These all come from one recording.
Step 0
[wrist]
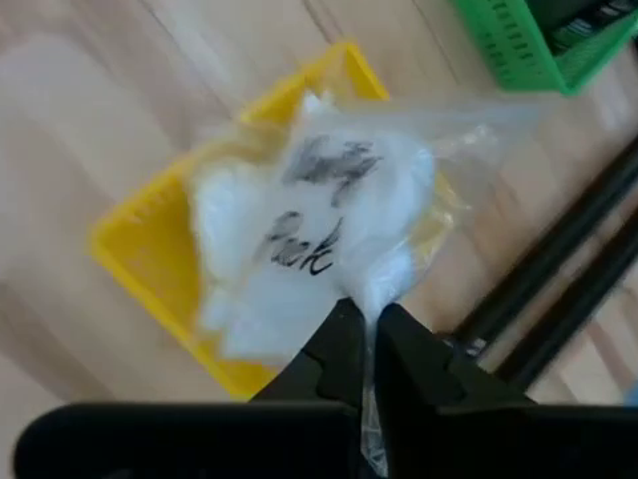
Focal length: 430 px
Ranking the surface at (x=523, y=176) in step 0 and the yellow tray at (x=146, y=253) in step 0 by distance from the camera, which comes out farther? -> surface at (x=523, y=176) in step 0
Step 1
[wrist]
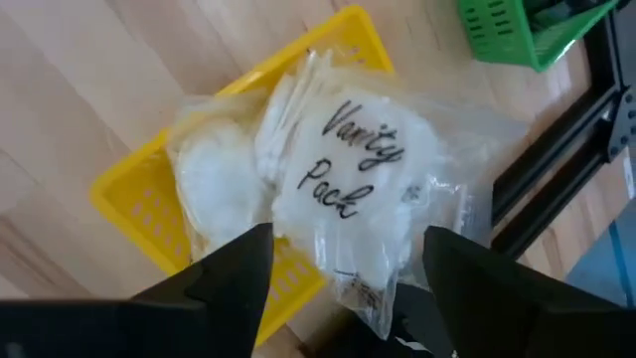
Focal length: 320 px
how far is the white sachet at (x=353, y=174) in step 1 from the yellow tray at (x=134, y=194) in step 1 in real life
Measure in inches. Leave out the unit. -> 3.7
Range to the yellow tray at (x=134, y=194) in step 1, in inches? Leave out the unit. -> 5.5
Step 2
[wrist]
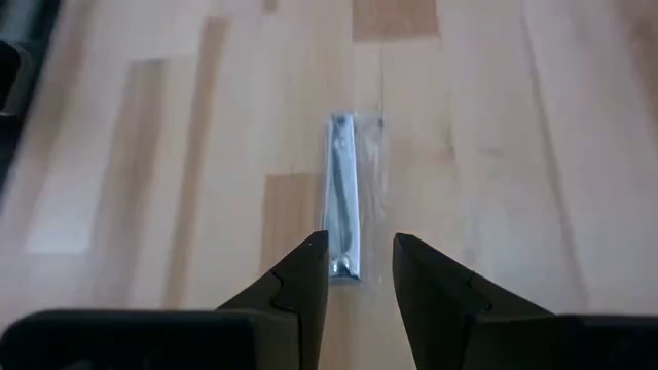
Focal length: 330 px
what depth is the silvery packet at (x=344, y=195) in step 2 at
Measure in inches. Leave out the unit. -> 5.8
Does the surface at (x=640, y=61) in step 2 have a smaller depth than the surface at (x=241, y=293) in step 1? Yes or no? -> No
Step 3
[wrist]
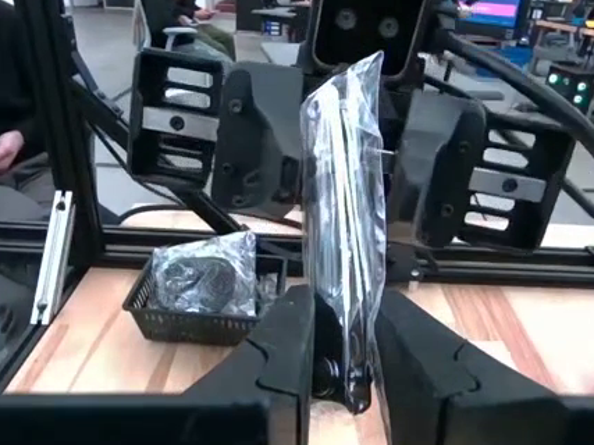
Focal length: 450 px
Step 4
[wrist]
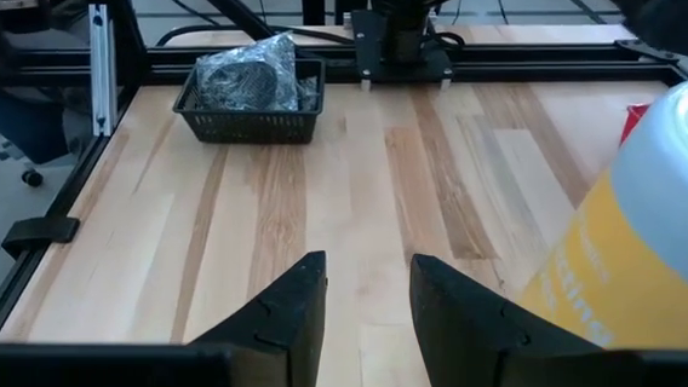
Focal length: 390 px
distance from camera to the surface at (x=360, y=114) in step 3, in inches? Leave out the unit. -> 4.8
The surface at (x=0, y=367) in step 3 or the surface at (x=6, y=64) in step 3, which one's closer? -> surface at (x=0, y=367) in step 3
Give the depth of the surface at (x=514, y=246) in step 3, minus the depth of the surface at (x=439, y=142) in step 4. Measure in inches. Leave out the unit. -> -10.4
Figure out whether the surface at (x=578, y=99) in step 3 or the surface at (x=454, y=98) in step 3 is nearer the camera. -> surface at (x=454, y=98) in step 3
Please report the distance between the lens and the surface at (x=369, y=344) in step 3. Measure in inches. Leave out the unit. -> 3.8
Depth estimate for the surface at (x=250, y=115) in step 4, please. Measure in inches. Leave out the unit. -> 16.0
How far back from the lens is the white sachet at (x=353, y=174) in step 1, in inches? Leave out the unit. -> 5.0
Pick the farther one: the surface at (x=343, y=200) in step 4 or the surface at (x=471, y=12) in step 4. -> surface at (x=471, y=12) in step 4
